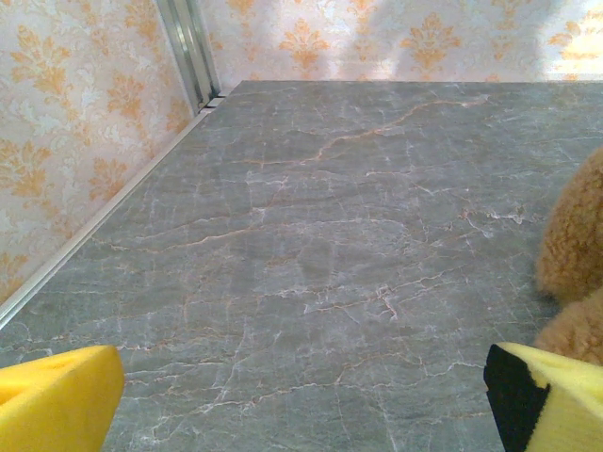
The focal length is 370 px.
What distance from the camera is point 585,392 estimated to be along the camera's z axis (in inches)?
2.58

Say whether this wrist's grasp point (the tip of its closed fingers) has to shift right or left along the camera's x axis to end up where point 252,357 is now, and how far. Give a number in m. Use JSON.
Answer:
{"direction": "left", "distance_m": 0.024}

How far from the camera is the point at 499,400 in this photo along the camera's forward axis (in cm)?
8.8

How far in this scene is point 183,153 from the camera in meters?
0.357

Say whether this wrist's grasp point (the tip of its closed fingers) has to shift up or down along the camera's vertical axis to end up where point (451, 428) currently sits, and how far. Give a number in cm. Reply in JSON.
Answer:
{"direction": "down", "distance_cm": 5.1}

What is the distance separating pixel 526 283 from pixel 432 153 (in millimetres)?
139

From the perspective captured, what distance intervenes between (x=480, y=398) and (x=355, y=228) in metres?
0.124

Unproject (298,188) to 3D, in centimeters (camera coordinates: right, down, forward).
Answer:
(0.1, -3.0, 29.2)

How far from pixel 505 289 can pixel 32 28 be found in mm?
399

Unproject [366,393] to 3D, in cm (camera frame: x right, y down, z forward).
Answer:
(3.3, 7.7, 17.1)

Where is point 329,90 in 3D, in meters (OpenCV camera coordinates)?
(0.037, -0.155, 0.420)

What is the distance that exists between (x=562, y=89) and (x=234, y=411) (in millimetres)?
408

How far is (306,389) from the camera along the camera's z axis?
0.176m

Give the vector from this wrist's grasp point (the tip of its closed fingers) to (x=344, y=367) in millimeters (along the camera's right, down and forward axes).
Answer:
(22, 34, 88)

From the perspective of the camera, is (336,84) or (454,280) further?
(336,84)

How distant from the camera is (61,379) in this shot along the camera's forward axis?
0.246ft

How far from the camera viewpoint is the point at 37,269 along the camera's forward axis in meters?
0.330

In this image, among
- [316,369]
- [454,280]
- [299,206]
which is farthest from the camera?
[299,206]

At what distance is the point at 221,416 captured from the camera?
172 mm

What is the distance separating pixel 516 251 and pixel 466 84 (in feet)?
0.803

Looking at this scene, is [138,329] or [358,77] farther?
[358,77]

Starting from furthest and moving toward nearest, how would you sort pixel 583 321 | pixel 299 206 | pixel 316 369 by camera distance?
pixel 299 206 > pixel 316 369 > pixel 583 321

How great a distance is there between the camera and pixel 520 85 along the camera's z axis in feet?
1.231

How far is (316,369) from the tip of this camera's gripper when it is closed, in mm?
97

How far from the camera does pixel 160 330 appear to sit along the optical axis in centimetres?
21.1

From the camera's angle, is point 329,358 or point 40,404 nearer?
point 40,404

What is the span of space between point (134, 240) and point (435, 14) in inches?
14.26
